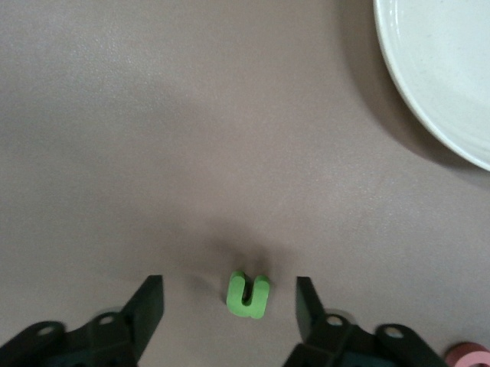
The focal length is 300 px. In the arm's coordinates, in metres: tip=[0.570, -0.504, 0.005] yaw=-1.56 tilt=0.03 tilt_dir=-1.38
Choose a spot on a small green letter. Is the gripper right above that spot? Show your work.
Small green letter: pixel (249, 293)
Going straight down, the gripper lands at: (228, 298)
Gap right in the picture ≈ 0.012 m
Gap up in the picture ≈ -0.002 m
Picture right, in the arm's axes = (cos(yaw), sin(yaw)) = (cos(-1.56), sin(-1.56)) = (0.011, -1.000)
Picture up, in the arm's axes = (-sin(yaw), cos(yaw)) = (1.000, 0.011)
Move = gap right * picture right + gap up * picture up = 0.012 * (0.011, -1.000) + (-0.002) * (1.000, 0.011) = (-0.002, -0.012) m
New position = tip + move = (0.570, -0.504) + (-0.002, -0.012) = (0.568, -0.516) m
Distance to move = sqrt((-0.002)^2 + (-0.012)^2) = 0.012 m
Lined up (within 0.02 m)? 0.012 < 0.02, so yes
